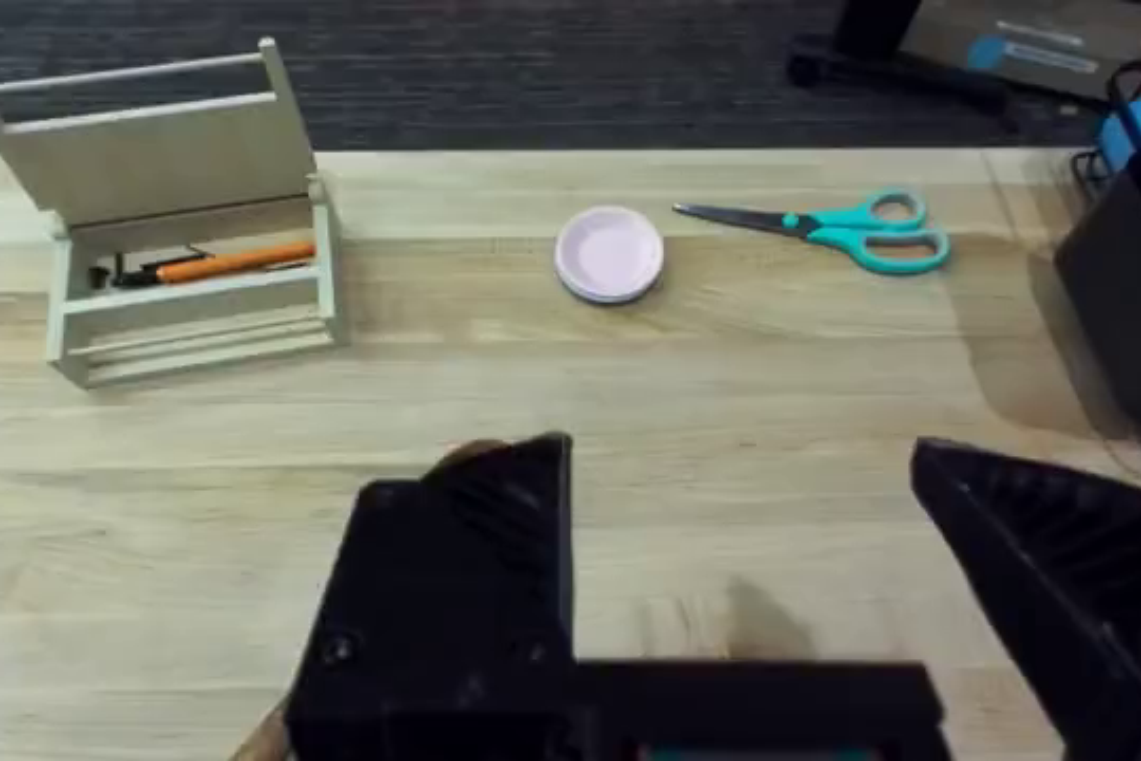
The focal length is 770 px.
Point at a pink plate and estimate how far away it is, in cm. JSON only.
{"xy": [609, 244], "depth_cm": 58.7}
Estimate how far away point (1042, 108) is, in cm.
185.8
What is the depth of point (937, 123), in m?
1.83
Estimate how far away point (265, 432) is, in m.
0.53
